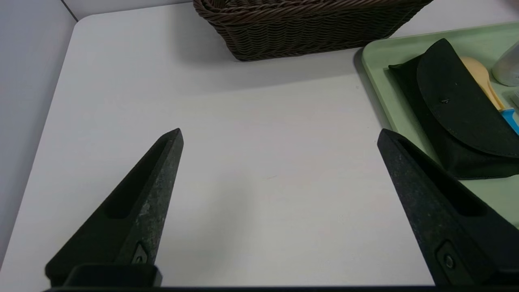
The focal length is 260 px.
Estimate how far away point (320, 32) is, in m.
0.321
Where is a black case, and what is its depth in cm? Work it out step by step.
Pixel: (454, 109)
Endpoints: (425, 51), (495, 177)
Apparent size = sqrt((495 - 425)^2 + (177 - 51)^2) = 144 px
Real size ≈ 15.8 cm
Depth = focal length * real size / apparent size = 260 * 15.8 / 144 = 28.5 cm
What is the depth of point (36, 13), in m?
0.358
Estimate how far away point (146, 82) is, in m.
0.364
